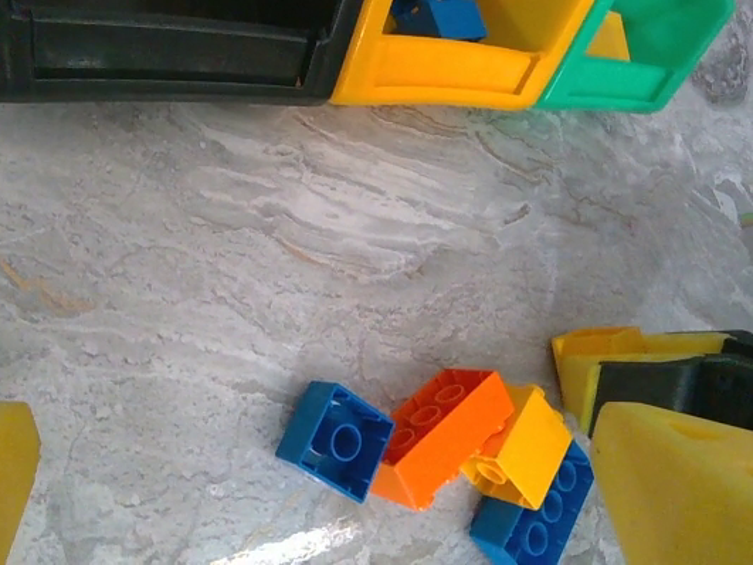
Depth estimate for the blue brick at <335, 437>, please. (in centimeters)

20.8 cm

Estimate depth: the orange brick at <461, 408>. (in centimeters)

21.8 cm

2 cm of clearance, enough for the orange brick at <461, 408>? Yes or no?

No

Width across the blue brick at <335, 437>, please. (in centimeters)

3.6 cm

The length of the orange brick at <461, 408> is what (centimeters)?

6.8 cm

